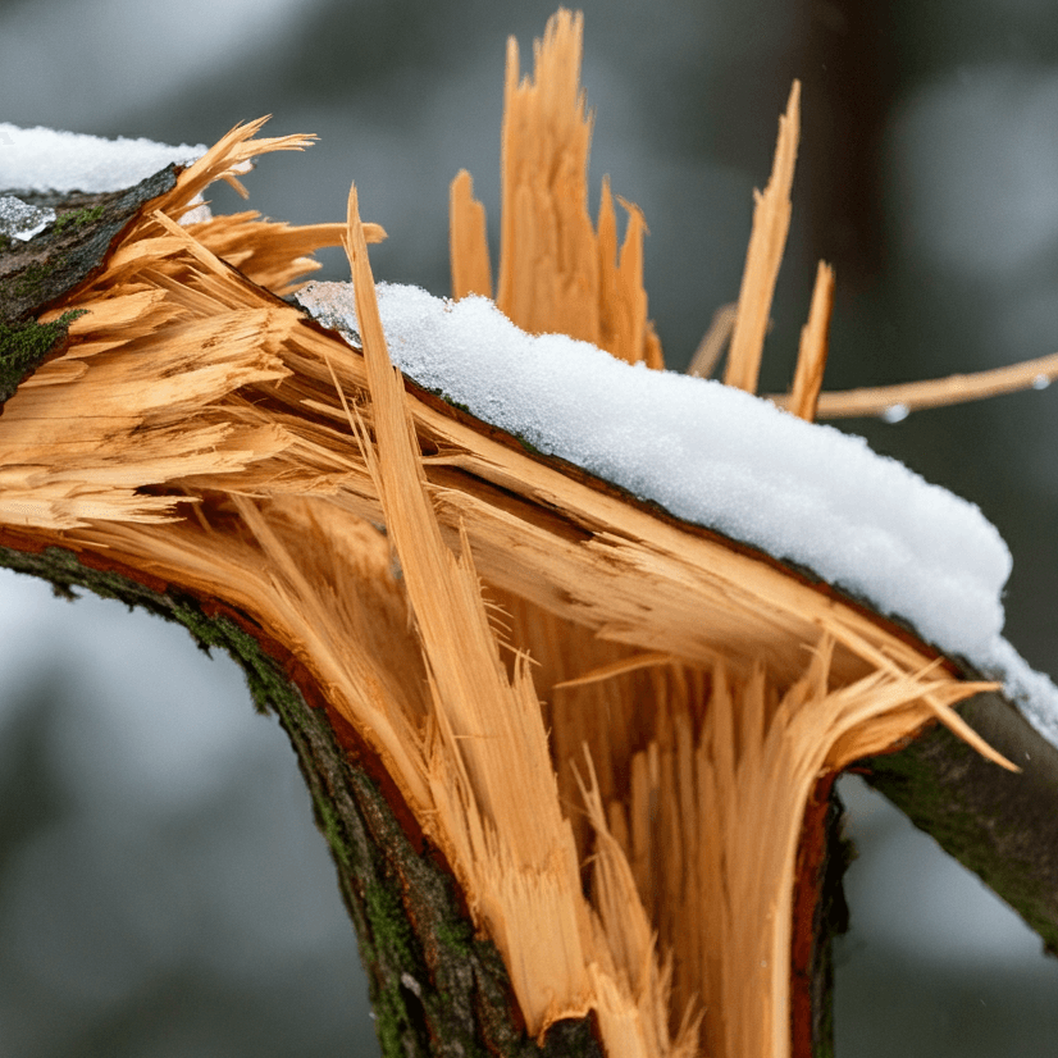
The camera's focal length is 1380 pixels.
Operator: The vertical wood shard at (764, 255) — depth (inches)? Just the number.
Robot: 14.1
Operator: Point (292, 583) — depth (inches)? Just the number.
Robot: 11.8
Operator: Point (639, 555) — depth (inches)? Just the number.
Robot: 11.4
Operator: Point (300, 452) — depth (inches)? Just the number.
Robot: 11.2
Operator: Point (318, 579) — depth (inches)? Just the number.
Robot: 12.0
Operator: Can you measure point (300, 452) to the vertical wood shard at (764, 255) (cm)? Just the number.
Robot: 14.6
